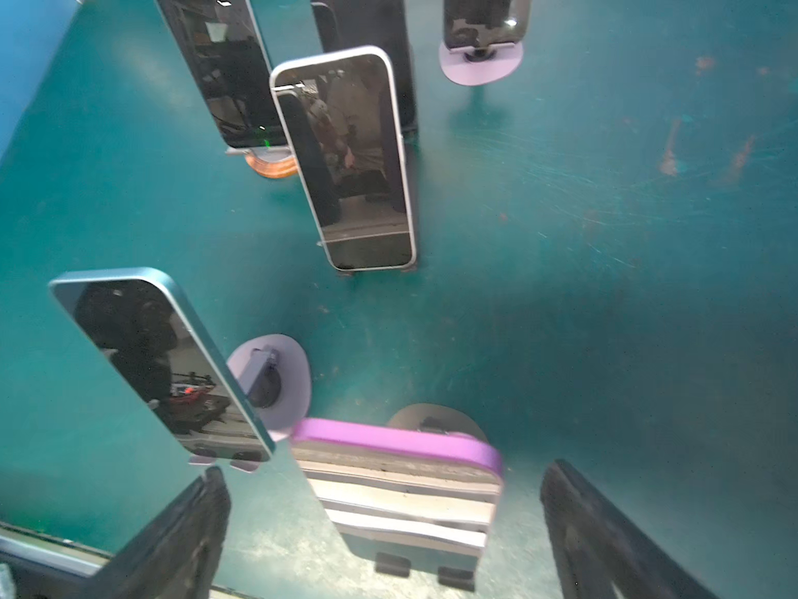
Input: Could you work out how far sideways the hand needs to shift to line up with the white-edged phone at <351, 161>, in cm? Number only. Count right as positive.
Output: -1.4
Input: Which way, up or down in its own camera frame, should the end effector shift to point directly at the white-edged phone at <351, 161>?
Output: up
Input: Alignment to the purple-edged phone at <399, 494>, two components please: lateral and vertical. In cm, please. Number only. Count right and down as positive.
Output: [0.9, 3.1]
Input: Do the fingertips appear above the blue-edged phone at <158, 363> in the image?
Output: no
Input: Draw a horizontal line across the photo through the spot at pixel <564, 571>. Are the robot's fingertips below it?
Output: no
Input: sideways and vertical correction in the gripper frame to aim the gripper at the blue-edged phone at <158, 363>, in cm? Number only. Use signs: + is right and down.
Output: [-11.7, 3.2]
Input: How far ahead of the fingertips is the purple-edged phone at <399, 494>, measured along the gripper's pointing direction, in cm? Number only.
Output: 1.8
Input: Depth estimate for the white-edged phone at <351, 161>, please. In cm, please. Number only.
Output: 22.6
